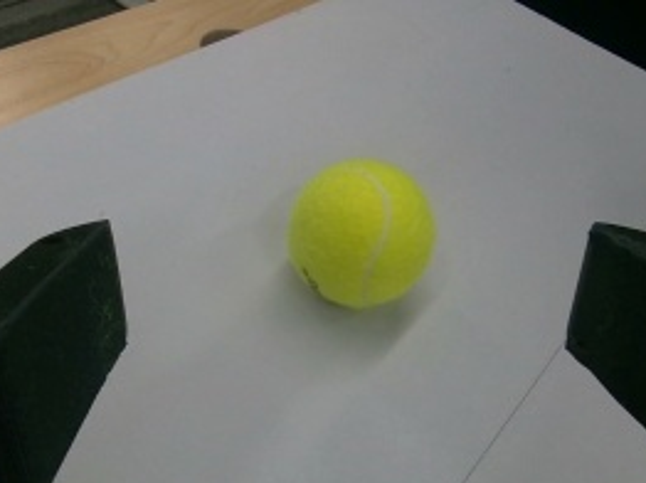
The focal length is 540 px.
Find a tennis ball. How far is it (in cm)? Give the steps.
Location: (361, 235)
Opposite edges: (289, 234), (435, 234)
Size in pixels = 435 − 289 = 146 px
Actual size ≈ 6.3 cm
Distance = focal length × actual size ÷ size in pixels = 540 × 6.3 ÷ 146 = 23.3 cm
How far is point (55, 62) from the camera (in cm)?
37.5
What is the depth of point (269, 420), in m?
0.219
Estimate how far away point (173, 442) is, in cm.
20.7
